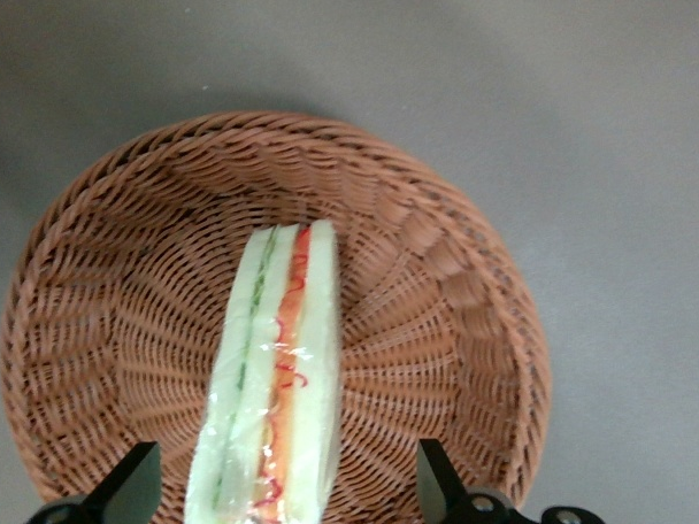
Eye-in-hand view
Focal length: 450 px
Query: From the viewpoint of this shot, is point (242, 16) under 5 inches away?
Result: No.
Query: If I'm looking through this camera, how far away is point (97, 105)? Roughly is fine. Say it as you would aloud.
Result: Ten inches.
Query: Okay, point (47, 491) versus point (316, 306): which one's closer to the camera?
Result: Point (316, 306).
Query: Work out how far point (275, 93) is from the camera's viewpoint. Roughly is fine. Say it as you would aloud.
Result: Ten inches.
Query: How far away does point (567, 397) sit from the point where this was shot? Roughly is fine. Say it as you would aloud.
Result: Eleven inches.
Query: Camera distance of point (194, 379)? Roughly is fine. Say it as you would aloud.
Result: Eleven inches.
